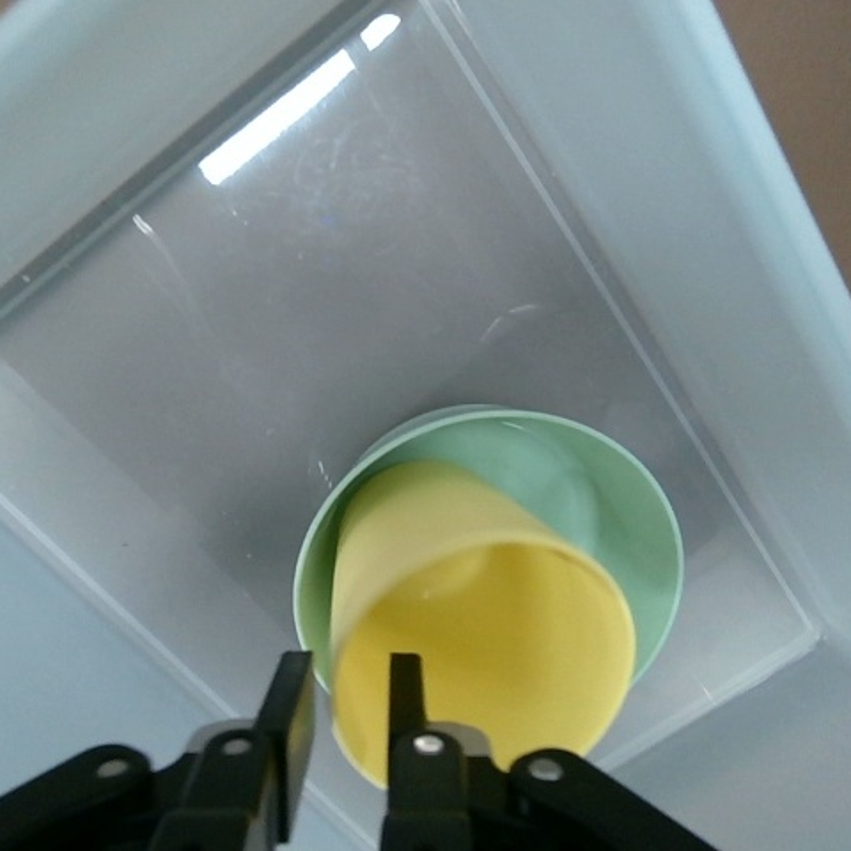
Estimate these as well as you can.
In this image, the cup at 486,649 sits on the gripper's right.
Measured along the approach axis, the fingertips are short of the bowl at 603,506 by 0.08 m.
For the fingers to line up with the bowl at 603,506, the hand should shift 0.08 m right.
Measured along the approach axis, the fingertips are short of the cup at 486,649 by 0.05 m.
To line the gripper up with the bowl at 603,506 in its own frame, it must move 0.03 m up.
